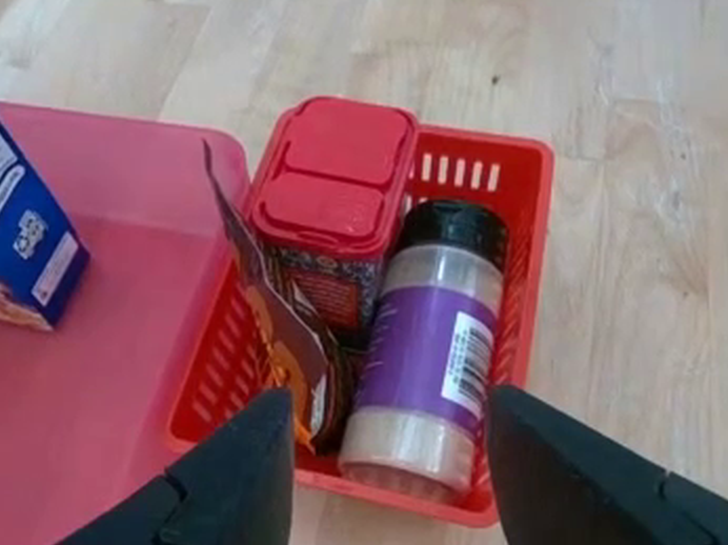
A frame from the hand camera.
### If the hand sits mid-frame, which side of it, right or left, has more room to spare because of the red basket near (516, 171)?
left

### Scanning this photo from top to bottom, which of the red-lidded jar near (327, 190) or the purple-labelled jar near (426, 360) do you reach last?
the purple-labelled jar

